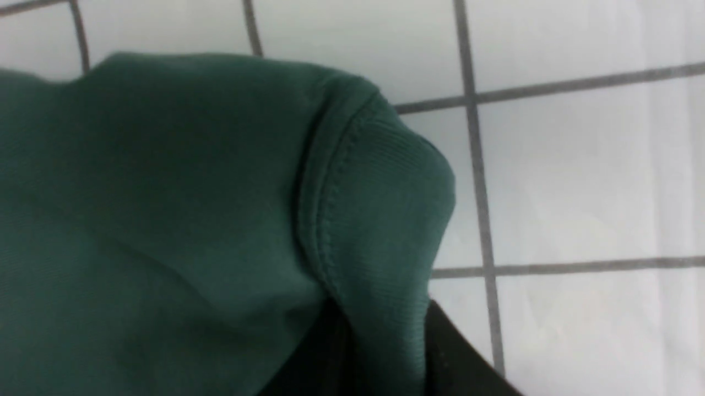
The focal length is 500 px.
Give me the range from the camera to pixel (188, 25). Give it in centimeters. 12.2 centimeters
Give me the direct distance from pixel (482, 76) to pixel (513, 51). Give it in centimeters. 0.8 centimeters
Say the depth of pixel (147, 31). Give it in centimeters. 12.5 centimeters
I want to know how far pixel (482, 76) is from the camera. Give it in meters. 0.115 meters
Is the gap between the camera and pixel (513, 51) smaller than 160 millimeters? yes
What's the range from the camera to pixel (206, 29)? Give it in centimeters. 12.2 centimeters
